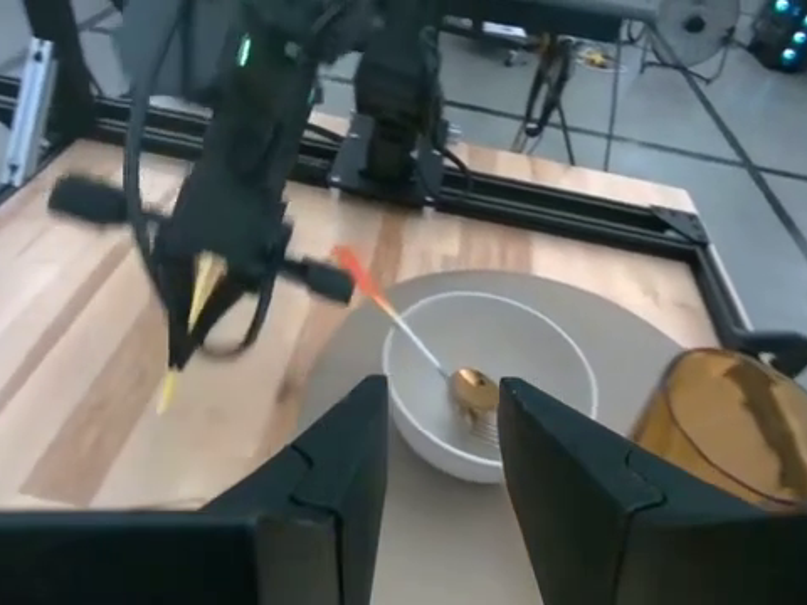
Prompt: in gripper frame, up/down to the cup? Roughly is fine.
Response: 97 mm down

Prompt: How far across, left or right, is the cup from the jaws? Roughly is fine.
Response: 156 mm to the right

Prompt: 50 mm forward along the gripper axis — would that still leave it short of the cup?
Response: Yes

